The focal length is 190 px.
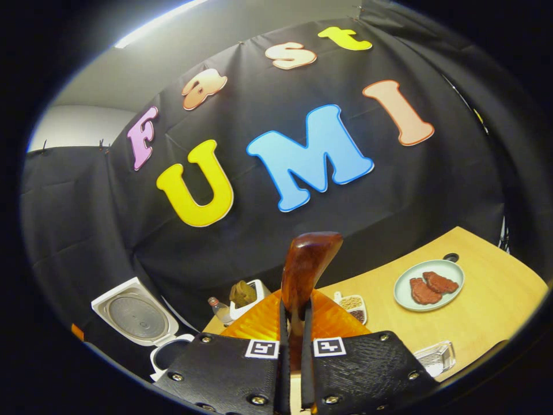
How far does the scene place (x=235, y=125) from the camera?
597mm

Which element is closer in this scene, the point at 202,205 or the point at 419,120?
the point at 419,120

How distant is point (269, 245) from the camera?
0.631 meters

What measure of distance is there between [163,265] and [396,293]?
1008 millimetres

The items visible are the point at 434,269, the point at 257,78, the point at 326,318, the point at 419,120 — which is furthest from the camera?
the point at 257,78

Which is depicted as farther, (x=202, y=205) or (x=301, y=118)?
(x=202, y=205)

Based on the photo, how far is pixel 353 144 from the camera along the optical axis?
51.1 cm

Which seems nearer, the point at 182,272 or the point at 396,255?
the point at 396,255

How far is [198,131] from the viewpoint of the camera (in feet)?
2.080

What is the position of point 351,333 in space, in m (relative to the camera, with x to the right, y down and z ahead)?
(0.038, 0.075, 0.070)

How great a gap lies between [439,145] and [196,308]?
140.3cm

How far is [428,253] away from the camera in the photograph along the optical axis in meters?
0.436

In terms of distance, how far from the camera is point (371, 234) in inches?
21.11

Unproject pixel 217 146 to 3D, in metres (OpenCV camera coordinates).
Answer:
(-0.220, -0.253, 0.622)

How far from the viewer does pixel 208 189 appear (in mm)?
653

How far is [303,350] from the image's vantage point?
0.195ft

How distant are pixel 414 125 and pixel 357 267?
597 mm

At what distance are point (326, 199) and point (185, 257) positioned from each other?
0.660 metres

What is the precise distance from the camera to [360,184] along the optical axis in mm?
525

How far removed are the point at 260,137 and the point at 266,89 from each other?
0.232 metres

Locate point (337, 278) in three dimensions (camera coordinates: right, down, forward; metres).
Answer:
(0.212, 0.285, 0.588)

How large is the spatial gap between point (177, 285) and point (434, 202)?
123.1 centimetres

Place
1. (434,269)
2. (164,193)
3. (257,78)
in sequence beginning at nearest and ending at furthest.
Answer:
(434,269)
(257,78)
(164,193)
